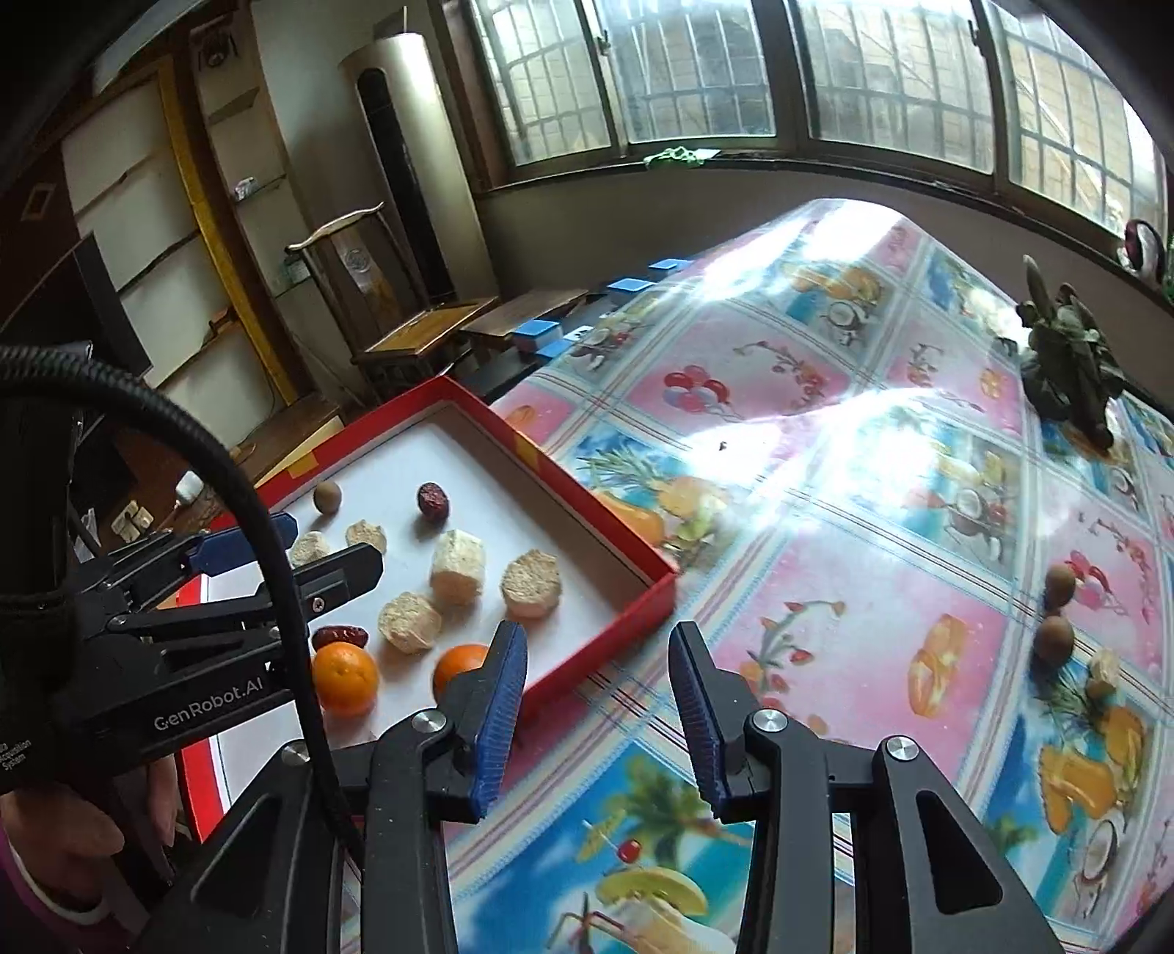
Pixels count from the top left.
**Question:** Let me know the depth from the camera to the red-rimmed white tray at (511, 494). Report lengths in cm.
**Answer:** 26.6 centimeters

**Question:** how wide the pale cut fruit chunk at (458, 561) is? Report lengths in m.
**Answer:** 0.025 meters

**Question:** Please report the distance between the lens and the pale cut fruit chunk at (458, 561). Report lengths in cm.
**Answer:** 20.4 centimeters

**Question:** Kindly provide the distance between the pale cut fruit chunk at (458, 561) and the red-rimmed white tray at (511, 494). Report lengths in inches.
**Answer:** 2.9 inches

